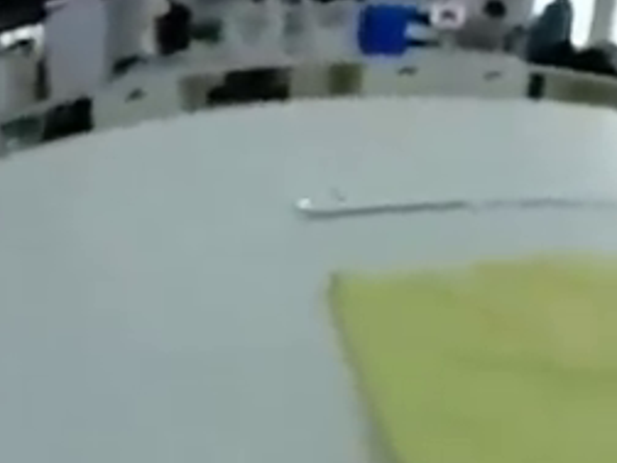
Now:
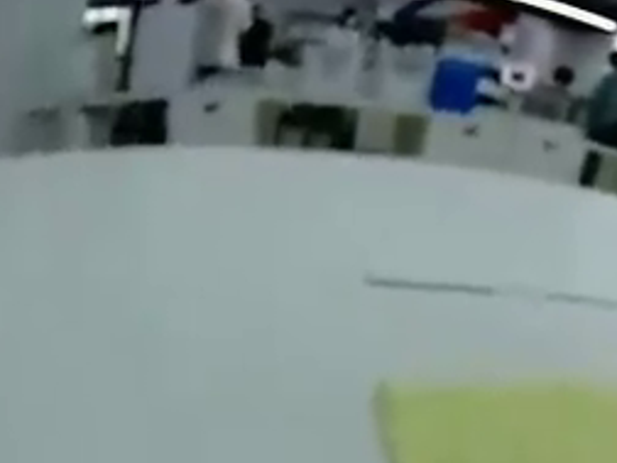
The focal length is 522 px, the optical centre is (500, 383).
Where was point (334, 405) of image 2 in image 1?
[277, 369]
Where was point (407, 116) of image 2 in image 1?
[340, 65]
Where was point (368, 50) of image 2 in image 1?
[290, 13]
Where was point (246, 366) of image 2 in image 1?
[161, 341]
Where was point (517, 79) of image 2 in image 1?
[448, 17]
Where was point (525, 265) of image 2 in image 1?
[493, 174]
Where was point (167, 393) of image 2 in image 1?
[67, 397]
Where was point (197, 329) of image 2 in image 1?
[104, 310]
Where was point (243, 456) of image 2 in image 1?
out of view
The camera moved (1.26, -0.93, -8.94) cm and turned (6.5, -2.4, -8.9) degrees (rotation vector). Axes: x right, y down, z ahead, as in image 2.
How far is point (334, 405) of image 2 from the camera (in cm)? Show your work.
Match in image 1: (277, 369)
Lens distortion: too large to triangulate
Estimated depth ≈ 31.2 cm
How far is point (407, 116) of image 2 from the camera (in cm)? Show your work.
Match in image 1: (340, 65)
Lens distortion: too large to triangulate
Estimated depth ≈ 225.9 cm
